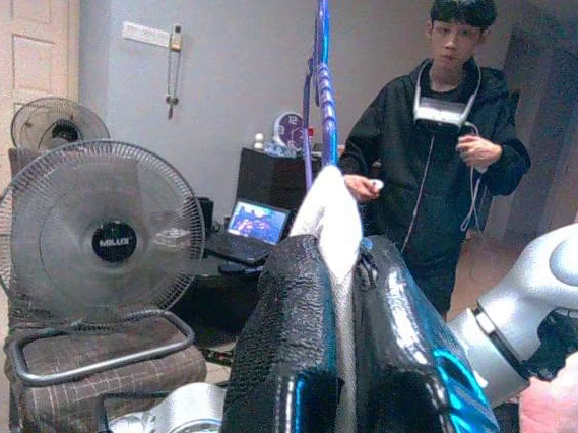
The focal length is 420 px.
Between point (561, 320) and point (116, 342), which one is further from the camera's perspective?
point (116, 342)

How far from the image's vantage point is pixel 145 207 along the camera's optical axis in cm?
102.3

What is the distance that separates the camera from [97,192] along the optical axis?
962 millimetres

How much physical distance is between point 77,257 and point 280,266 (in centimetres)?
101.0

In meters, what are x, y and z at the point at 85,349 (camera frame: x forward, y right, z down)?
(1.043, -0.520, 0.340)

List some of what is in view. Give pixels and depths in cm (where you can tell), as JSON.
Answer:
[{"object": "person", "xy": [438, 160]}, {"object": "fan", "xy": [98, 236], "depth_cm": 95.5}]

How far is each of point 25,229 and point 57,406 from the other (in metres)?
0.389

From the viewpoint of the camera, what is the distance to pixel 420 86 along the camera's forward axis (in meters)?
1.247

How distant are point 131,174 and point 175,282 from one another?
11.86 inches

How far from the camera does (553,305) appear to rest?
0.865ft

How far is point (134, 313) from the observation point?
106.0cm

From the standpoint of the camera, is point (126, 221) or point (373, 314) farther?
point (126, 221)

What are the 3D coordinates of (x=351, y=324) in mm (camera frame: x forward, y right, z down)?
(73, 11, 20)

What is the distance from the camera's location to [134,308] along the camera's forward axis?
1056mm

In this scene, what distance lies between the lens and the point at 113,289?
3.317ft

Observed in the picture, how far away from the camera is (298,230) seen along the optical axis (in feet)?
0.322

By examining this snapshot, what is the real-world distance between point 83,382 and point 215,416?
0.807 meters

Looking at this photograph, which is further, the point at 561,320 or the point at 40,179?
the point at 40,179
